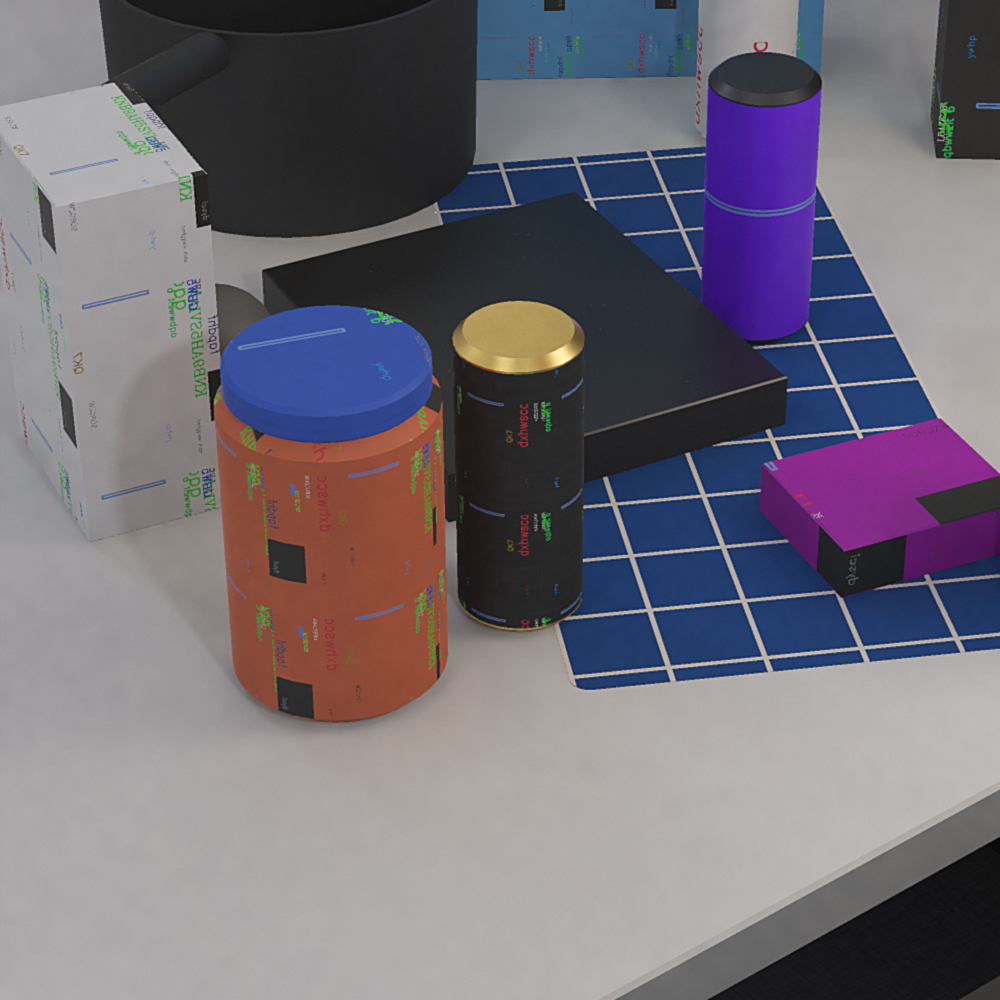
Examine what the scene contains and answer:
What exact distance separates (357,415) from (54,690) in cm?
19.7

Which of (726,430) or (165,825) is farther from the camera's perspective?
(726,430)

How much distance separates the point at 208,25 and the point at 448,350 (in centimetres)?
36.2

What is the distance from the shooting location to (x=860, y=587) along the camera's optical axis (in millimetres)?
1247

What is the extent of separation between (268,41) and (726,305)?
0.263m

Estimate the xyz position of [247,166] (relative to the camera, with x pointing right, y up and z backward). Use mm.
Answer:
(-129, 170, -1493)

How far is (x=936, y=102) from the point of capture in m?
1.589

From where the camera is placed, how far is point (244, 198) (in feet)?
4.938

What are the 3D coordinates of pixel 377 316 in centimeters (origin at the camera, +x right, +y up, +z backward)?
(-4.8, 7.2, -115.3)

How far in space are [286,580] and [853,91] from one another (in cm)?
64.4

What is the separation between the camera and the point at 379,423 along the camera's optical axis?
1105 mm

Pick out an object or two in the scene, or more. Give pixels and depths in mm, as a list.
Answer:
- jar [333, 512]: 1116 mm
- can [519, 464]: 1177 mm

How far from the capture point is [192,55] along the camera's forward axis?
142.4cm

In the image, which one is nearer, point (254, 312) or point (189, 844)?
point (189, 844)

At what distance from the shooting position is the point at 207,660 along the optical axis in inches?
47.84

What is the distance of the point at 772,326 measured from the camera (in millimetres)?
1413

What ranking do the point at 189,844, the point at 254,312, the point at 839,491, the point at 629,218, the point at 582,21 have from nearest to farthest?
the point at 189,844 < the point at 839,491 < the point at 254,312 < the point at 629,218 < the point at 582,21

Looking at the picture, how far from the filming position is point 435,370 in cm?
135.4
